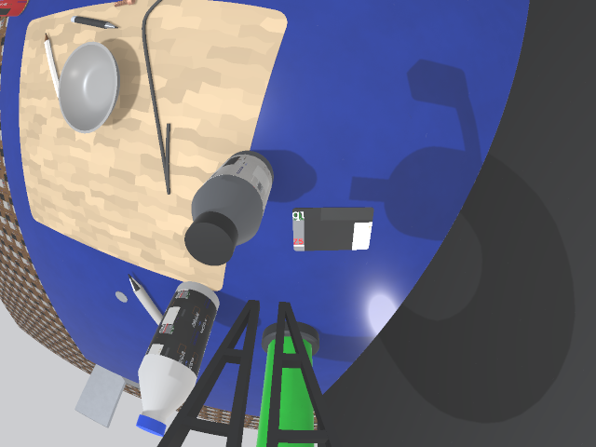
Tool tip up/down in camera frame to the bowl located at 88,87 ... Up
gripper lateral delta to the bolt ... Left: 6.4 in
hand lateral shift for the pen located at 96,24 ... Left: 7.9 in
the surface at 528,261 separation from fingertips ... 11.6 in
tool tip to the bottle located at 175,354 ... 7.6 in
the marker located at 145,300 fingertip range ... 12.6 in
